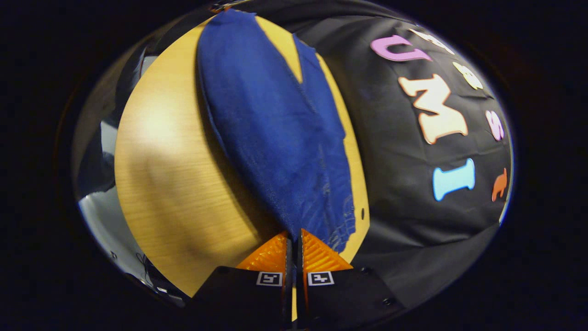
range the black cloth at pixel (404, 138) to pixel (369, 141) = 6.8 inches
the black cloth at pixel (404, 138) z distance from camera = 19.5 inches
pixel (369, 141) camera range = 23.8 inches
front-most of pixel (373, 94), pixel (384, 218) = Pixel (373, 94)
pixel (408, 142) range from camera = 19.2 inches
pixel (396, 243) observed depth = 23.2 inches
